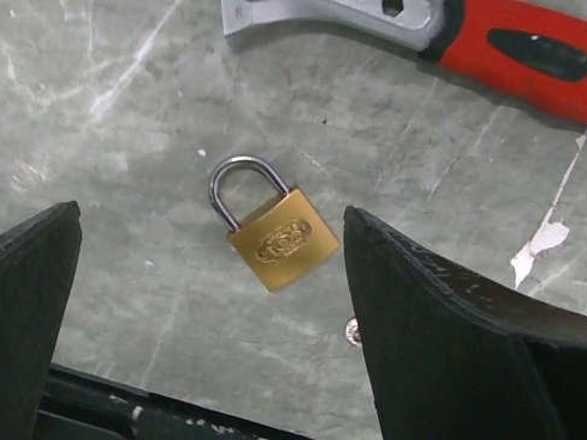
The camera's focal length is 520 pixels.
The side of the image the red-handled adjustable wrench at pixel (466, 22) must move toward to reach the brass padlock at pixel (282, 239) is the left.
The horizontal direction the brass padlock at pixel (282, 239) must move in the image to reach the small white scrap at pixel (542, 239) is right.
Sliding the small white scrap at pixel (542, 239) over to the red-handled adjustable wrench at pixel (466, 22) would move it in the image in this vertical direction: up.
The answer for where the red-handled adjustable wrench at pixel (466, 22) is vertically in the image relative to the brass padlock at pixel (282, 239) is up.
